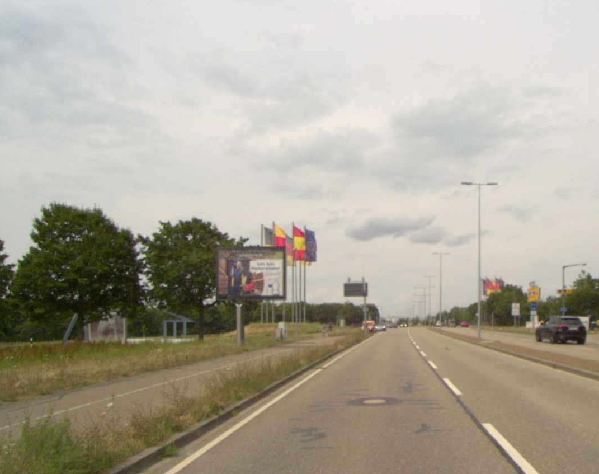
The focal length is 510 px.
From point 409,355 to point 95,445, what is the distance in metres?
19.7

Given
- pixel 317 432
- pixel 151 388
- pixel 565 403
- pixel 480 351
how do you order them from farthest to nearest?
pixel 480 351 → pixel 151 388 → pixel 565 403 → pixel 317 432

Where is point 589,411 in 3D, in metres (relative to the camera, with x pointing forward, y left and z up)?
(7.85, -5.07, -2.99)

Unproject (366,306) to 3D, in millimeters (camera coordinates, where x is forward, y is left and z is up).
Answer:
(54663, -7543, -7540)

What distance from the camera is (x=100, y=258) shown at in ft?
164

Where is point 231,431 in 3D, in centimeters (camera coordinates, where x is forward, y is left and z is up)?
(815, 106, -312)

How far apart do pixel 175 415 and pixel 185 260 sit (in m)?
43.0

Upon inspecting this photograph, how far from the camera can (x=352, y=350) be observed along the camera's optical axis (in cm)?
2826

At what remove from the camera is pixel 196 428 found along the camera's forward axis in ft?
25.3

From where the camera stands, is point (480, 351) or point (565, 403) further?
point (480, 351)

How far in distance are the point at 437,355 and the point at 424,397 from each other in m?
13.5

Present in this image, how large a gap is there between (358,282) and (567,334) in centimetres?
3014

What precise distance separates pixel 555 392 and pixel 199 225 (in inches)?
1876

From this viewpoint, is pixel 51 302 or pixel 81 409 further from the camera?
pixel 51 302

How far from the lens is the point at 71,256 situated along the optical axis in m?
50.8

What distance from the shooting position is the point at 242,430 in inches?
320

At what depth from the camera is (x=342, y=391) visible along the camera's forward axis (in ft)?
39.1

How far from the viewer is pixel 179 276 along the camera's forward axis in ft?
165

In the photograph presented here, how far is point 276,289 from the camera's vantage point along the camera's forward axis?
2769 cm

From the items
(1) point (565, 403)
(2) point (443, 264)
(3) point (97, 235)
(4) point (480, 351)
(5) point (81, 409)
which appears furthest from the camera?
(2) point (443, 264)

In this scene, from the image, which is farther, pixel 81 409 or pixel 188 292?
pixel 188 292

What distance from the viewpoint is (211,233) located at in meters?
55.6

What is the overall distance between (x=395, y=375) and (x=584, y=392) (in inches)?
229
